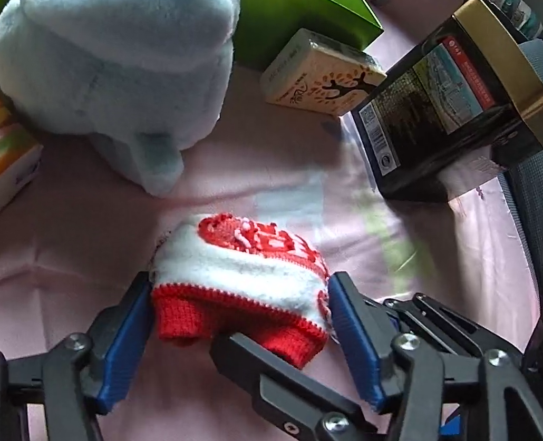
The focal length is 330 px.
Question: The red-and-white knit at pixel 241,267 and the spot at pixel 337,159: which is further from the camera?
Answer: spot at pixel 337,159

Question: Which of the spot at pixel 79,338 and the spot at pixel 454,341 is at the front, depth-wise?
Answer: spot at pixel 79,338

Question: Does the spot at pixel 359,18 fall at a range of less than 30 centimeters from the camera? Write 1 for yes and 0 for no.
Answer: 1

